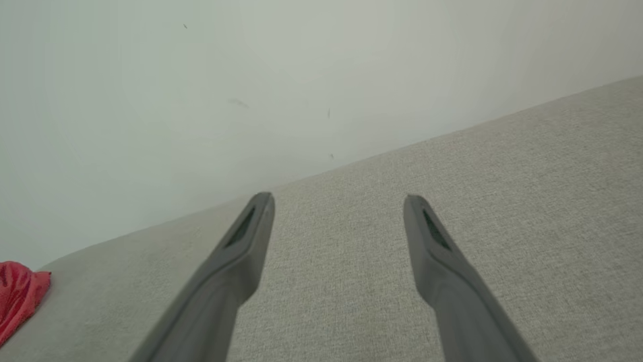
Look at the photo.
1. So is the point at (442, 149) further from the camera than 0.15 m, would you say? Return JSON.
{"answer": true}
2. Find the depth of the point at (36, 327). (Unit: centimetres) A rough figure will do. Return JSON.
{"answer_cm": 37}
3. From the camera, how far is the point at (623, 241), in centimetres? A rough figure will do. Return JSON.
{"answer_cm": 19}
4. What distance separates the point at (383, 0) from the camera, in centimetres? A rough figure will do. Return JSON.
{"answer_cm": 53}
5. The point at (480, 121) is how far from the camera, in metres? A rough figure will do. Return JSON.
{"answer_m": 0.64}
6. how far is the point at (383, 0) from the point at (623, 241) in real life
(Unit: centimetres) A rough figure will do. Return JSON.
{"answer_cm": 49}
